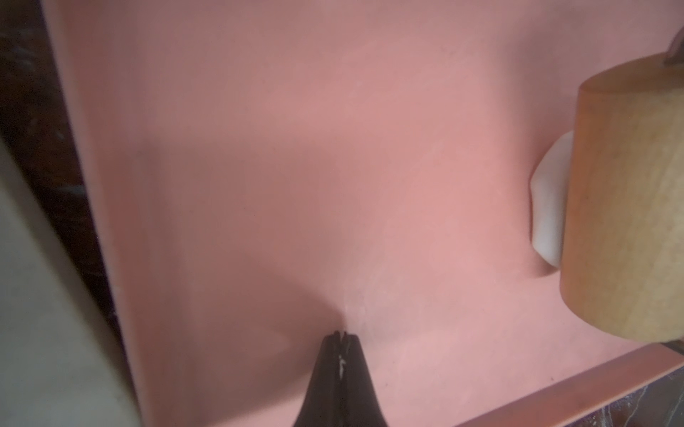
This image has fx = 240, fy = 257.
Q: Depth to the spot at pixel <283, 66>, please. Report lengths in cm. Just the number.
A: 8
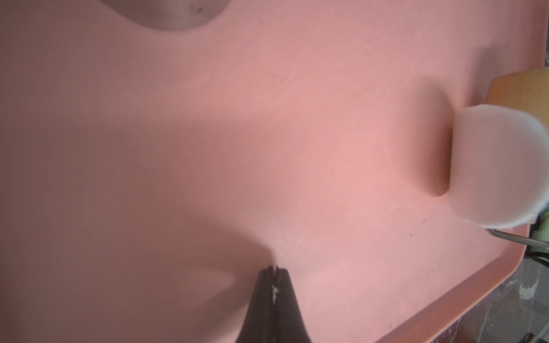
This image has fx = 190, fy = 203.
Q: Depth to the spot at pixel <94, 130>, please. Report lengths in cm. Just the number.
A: 7
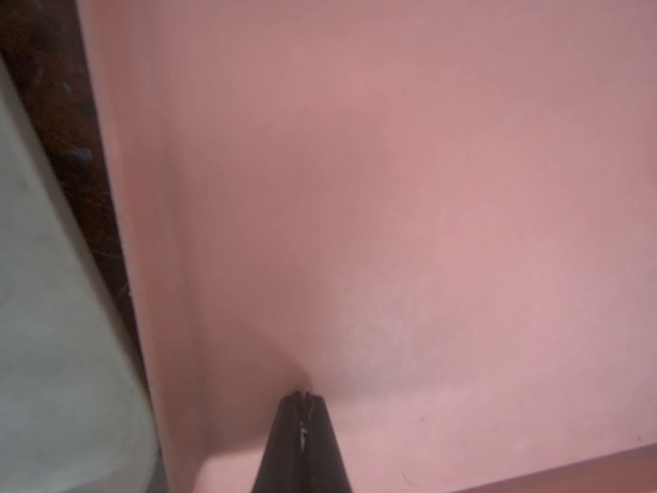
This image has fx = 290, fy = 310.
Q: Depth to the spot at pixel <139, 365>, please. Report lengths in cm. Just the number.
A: 8
